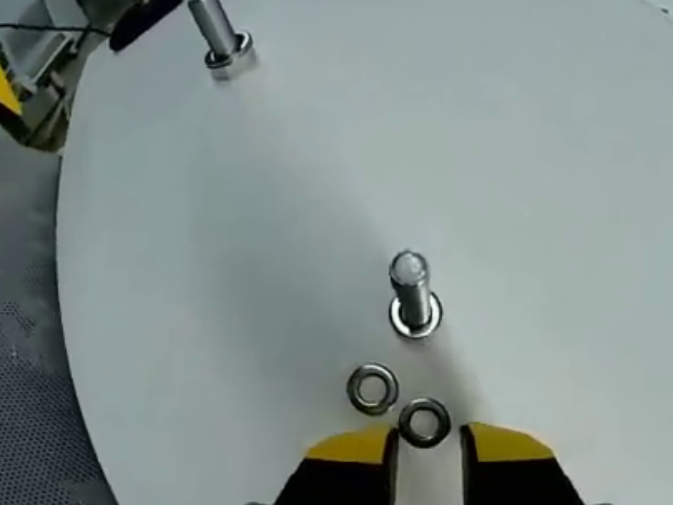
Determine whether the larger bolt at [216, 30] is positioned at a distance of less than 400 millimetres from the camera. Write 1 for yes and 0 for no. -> 1
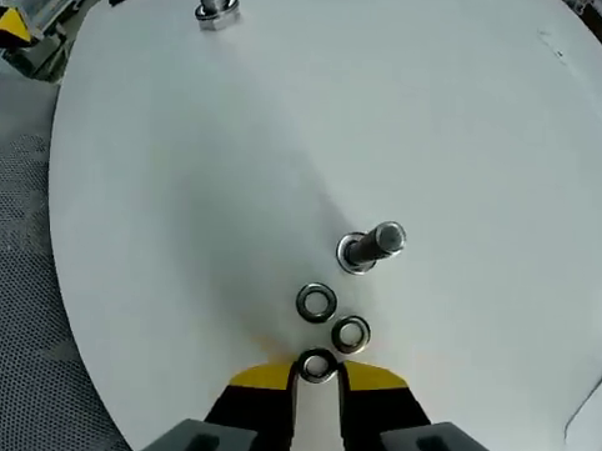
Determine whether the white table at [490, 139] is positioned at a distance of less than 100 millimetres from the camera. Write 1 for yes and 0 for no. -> 0
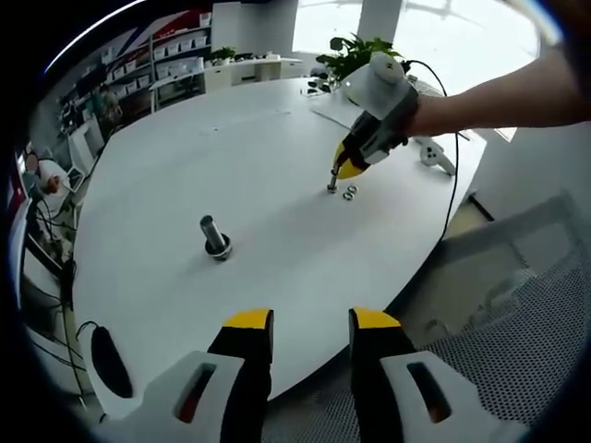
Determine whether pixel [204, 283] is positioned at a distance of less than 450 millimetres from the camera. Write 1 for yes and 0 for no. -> 1
